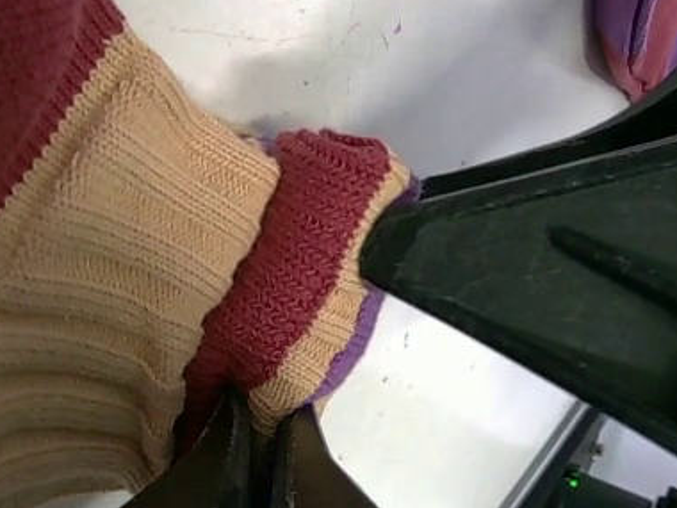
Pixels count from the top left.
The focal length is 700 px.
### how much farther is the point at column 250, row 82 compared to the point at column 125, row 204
3.5 centimeters, approximately.

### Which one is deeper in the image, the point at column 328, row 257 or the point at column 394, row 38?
The point at column 394, row 38.

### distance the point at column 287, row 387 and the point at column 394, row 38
About 10.2 centimeters.

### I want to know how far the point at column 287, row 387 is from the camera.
It's 13.2 centimeters away.

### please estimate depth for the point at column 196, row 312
Roughly 12.9 centimeters from the viewpoint.

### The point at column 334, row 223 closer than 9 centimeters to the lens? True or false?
false

